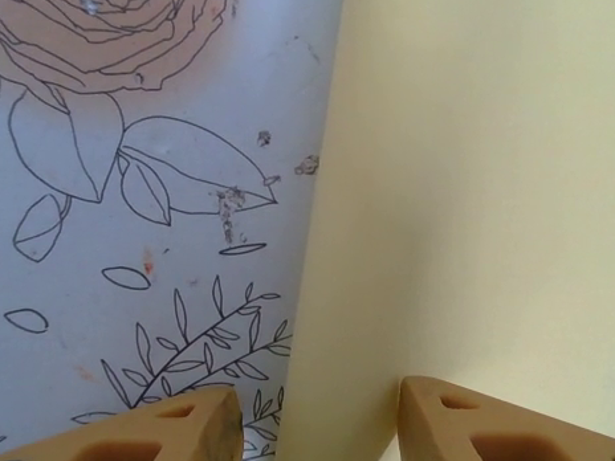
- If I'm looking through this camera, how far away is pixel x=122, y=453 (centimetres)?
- about 7.3 cm
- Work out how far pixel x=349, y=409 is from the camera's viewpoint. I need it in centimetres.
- about 10.1 cm
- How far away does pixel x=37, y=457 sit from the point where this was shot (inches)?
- about 2.6 in
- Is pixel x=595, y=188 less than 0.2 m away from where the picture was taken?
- yes
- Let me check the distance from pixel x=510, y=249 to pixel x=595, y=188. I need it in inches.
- about 0.9 in
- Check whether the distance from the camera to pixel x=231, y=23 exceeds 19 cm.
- no
